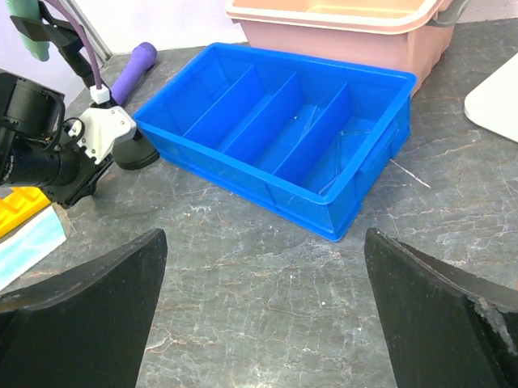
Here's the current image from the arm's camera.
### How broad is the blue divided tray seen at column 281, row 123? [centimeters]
About 20.5 centimeters

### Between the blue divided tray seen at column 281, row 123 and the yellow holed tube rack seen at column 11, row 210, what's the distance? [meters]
About 0.468 meters

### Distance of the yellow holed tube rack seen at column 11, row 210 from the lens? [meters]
About 0.575 meters

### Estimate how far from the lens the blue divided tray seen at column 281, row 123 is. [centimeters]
About 51.0 centimeters

